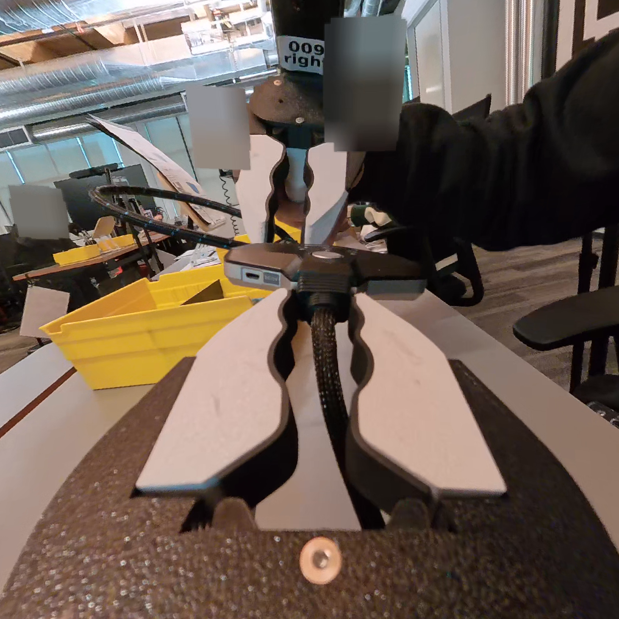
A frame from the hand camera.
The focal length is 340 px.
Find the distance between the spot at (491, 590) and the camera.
Around 4.3 centimeters.

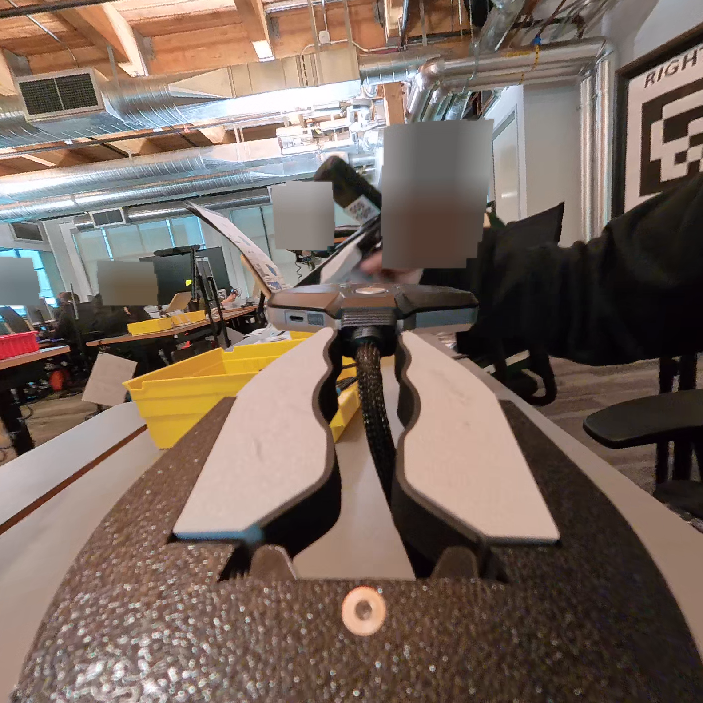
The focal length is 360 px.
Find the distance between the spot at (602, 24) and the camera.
Around 318.0 centimeters.

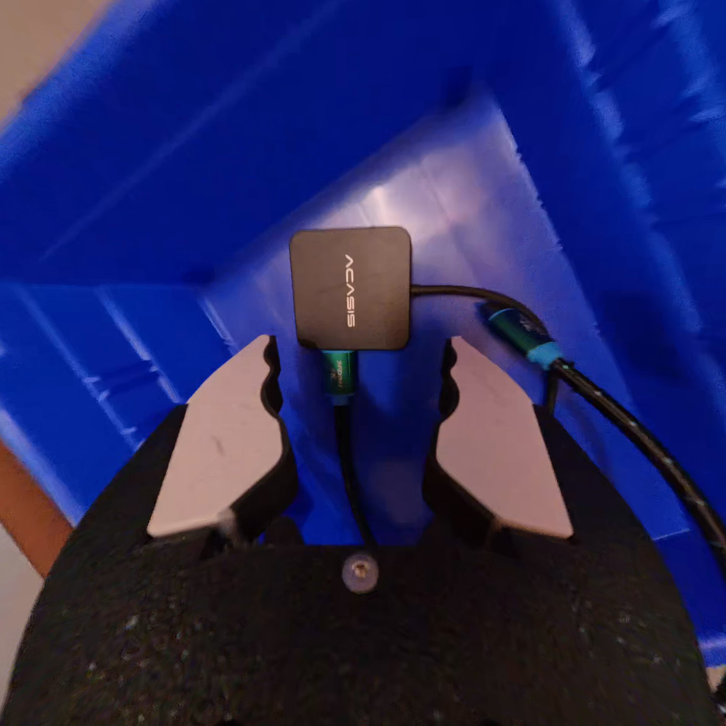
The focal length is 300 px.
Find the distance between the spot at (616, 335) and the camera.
Around 14.5 centimeters.

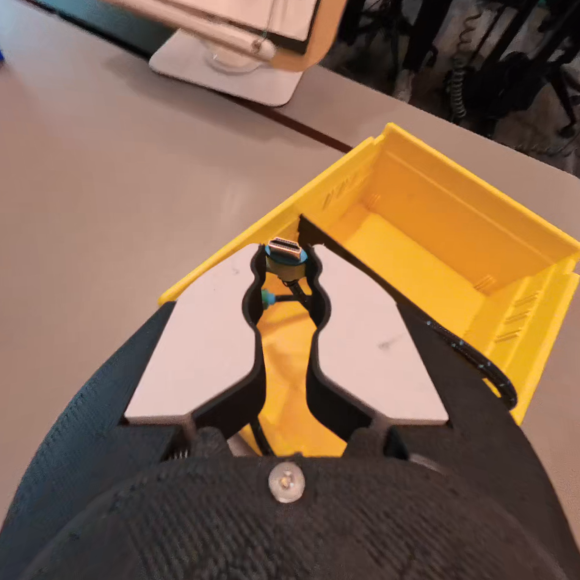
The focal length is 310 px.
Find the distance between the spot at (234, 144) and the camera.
Around 40.0 centimeters.

